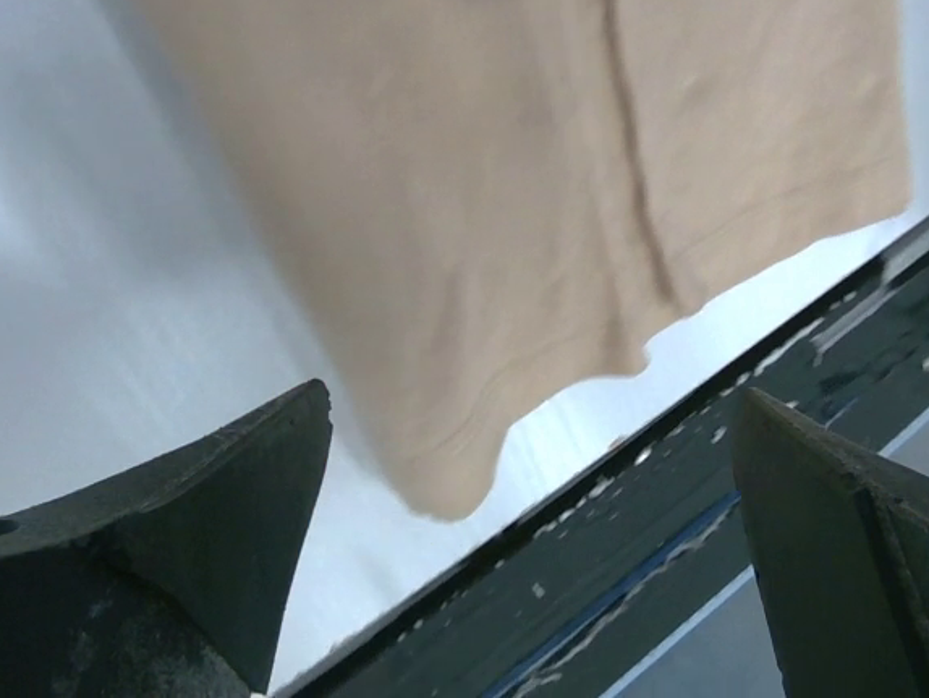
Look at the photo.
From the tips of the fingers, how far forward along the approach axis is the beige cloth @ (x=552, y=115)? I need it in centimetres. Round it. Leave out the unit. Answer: 10
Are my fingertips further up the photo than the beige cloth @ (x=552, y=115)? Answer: no
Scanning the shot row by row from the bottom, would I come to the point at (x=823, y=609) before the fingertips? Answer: yes
